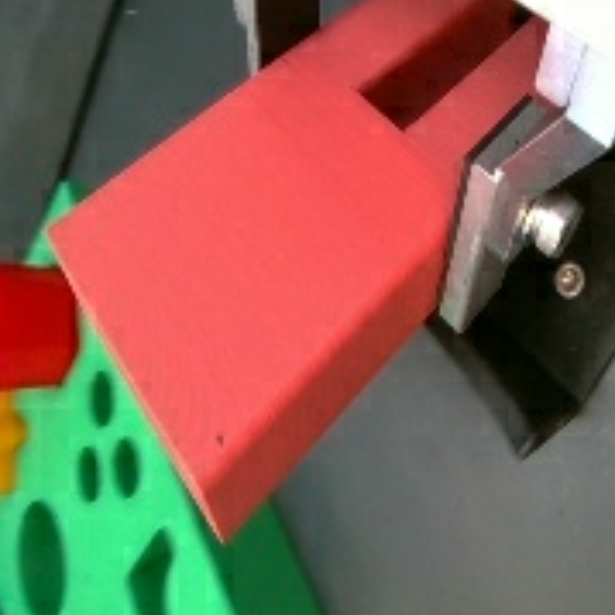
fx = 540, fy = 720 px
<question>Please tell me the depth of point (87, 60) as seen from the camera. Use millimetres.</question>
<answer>362 millimetres.</answer>
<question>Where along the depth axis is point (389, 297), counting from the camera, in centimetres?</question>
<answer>11.8 centimetres.</answer>
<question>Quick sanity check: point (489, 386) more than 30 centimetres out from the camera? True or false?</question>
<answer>False.</answer>
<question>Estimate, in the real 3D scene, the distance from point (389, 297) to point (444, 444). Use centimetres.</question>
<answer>11.9 centimetres.</answer>
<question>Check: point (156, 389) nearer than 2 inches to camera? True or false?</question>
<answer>False.</answer>
